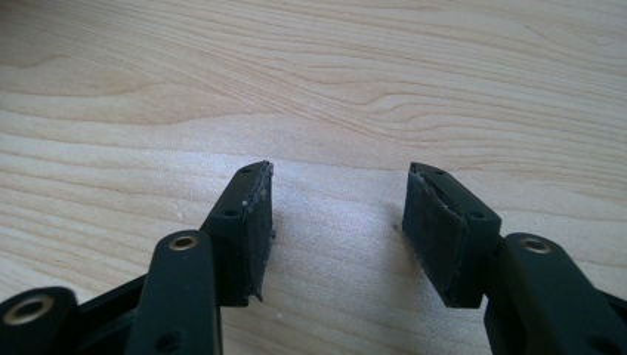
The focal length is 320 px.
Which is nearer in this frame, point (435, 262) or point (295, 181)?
point (435, 262)

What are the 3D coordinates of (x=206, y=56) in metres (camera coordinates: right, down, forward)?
(-0.050, -0.056, 0.150)

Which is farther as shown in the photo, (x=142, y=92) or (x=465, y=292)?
(x=142, y=92)

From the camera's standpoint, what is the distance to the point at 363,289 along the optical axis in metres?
0.10

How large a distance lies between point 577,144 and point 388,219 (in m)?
0.09

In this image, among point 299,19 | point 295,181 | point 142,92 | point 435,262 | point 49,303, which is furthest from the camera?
point 299,19

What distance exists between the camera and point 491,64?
5.89 inches

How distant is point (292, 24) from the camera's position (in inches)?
6.40

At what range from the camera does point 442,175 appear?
0.275 ft

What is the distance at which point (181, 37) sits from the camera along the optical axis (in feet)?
0.51

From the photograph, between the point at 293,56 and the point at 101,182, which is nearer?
the point at 101,182

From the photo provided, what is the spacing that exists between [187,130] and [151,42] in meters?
0.06

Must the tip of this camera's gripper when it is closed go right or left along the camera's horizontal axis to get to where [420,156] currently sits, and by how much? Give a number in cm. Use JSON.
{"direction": "right", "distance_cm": 3.3}

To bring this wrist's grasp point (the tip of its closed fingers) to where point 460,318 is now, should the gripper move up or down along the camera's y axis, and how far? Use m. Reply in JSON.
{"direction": "down", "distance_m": 0.036}

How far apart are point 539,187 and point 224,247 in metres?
0.11

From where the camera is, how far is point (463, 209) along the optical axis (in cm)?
6.7

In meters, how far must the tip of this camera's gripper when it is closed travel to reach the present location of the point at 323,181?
0.009

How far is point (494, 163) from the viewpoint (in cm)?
12.3

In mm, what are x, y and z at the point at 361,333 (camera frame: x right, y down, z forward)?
(14, 46, 93)

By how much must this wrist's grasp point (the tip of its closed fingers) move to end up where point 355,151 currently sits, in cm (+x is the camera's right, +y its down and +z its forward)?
(0.8, -1.6, 1.2)

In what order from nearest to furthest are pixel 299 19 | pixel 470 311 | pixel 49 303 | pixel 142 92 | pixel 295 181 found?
pixel 49 303, pixel 470 311, pixel 295 181, pixel 142 92, pixel 299 19

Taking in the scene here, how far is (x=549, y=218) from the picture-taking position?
0.11 m

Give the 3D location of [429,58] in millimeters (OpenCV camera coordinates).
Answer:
(55, -56, 151)

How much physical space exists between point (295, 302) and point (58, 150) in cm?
10.8

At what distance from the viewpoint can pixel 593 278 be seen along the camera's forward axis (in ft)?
0.33

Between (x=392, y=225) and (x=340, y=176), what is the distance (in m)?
0.03

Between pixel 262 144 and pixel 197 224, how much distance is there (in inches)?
1.52
